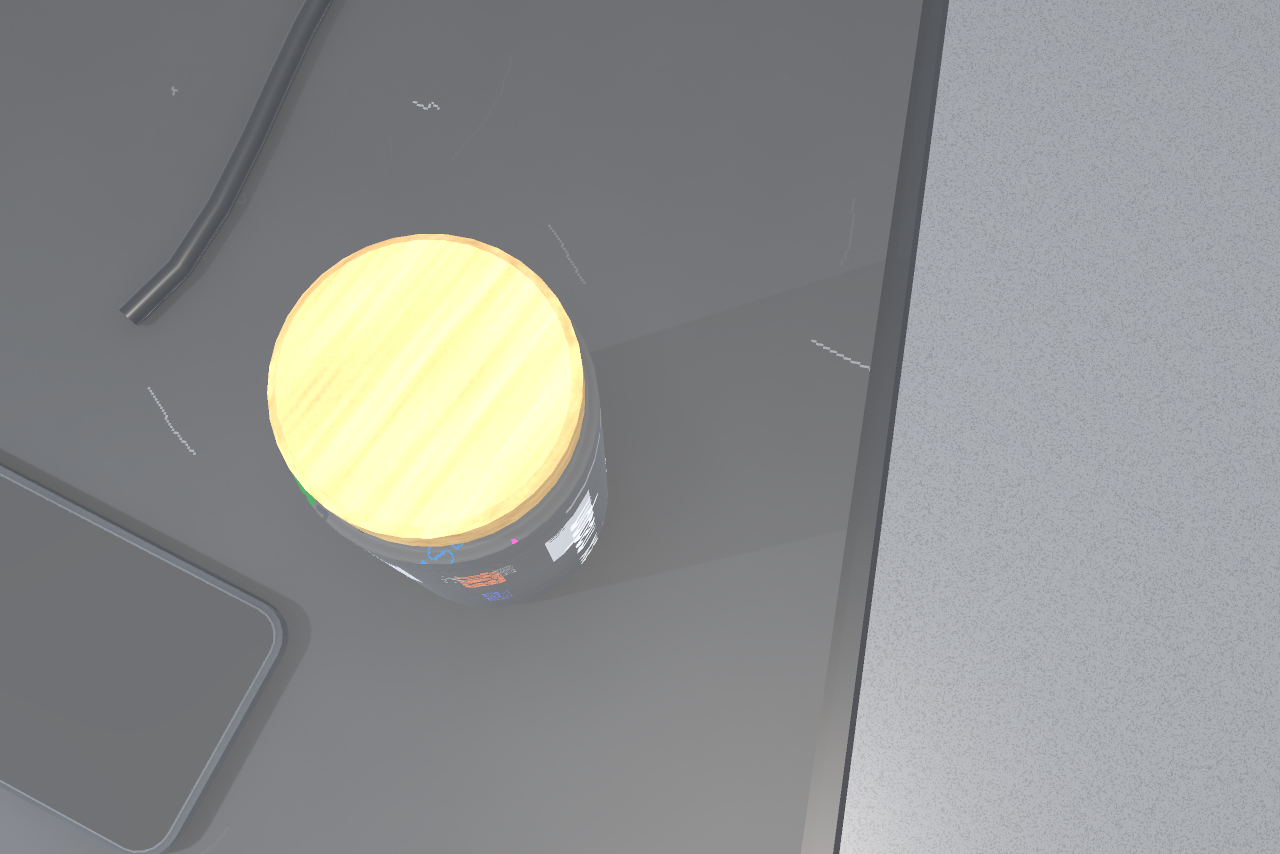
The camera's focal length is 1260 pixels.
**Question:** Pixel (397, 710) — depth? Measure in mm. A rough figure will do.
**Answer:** 336 mm

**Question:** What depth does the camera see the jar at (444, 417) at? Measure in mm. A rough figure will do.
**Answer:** 227 mm

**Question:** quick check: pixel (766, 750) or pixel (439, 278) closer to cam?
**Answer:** pixel (439, 278)

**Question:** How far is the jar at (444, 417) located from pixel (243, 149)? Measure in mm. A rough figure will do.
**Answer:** 178 mm

